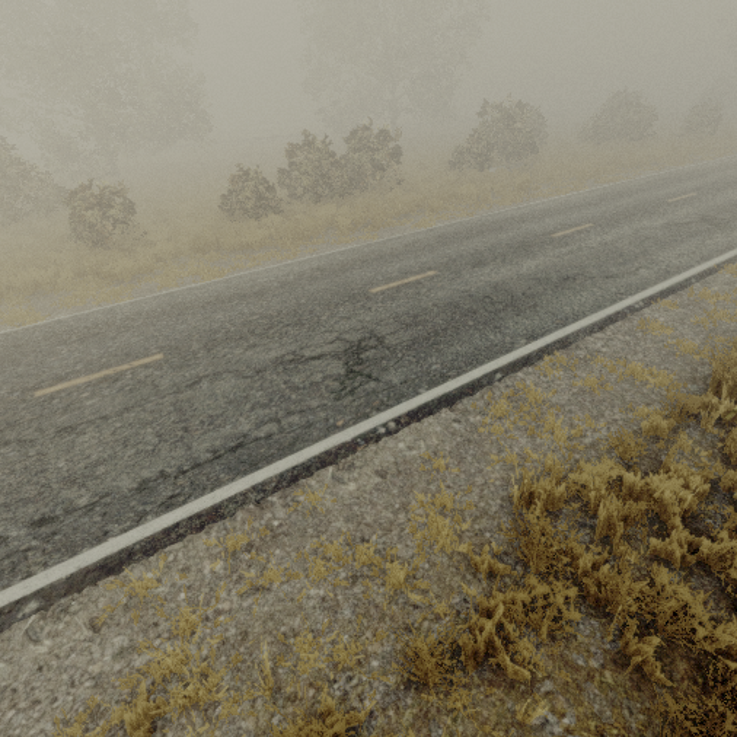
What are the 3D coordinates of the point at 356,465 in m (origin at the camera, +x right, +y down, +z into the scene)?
(-0.12, 1.13, 5.70)

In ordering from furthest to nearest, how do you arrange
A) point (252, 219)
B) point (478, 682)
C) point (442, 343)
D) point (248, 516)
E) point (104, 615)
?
1. point (252, 219)
2. point (442, 343)
3. point (248, 516)
4. point (104, 615)
5. point (478, 682)

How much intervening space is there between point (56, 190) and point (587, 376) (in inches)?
887

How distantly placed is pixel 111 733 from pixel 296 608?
1.44 m

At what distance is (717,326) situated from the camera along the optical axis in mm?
7698

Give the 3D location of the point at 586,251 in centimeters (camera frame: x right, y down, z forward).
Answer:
(538, -290, 1087)

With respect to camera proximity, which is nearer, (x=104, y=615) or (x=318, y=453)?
(x=104, y=615)

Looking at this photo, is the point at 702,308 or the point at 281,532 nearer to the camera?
the point at 281,532

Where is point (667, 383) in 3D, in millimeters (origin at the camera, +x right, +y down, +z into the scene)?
(4304, 210, 6378)

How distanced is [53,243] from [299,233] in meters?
7.92

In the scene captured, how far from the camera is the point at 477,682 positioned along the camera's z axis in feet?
11.9

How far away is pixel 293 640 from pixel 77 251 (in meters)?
14.2

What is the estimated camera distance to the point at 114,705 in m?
3.86

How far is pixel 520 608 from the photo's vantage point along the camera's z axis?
12.4ft

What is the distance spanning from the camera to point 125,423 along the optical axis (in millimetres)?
6554

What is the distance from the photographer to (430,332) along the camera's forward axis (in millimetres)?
8011

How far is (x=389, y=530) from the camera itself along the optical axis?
4886 mm

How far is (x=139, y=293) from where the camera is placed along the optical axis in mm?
11727

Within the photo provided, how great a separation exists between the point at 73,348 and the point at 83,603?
5459mm

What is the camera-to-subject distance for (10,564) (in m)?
4.87

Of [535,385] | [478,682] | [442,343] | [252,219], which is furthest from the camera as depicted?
[252,219]

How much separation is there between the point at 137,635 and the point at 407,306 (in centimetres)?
640
